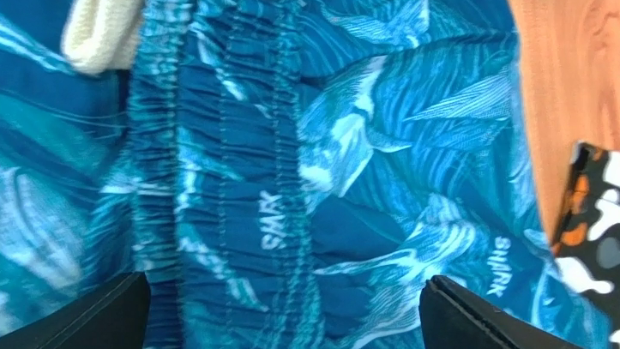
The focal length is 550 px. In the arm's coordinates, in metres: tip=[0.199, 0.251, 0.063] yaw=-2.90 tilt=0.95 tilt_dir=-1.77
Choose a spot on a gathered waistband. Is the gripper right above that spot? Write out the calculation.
Gathered waistband: at (237, 203)
Going straight down, the gripper lands at: (279, 290)
Gap right in the image ≈ -0.011 m
Gap up in the image ≈ 0.024 m
Image right, in the arm's axes = (cos(yaw), sin(yaw)) = (cos(-2.90), sin(-2.90)) = (-0.971, -0.239)
Image up, in the arm's axes = (-sin(yaw), cos(yaw)) = (0.239, -0.971)
Move = gap right × image right + gap up × image up = -0.011 × (-0.971, -0.239) + 0.024 × (0.239, -0.971) = (0.016, -0.021) m
New position = tip + move = (0.199, 0.251) + (0.016, -0.021) = (0.215, 0.230) m
Length of the move = √(0.016² + (-0.021)²) = 0.026 m
Lined up (within 0.02 m)? 0.026 ≥ 0.02, so no
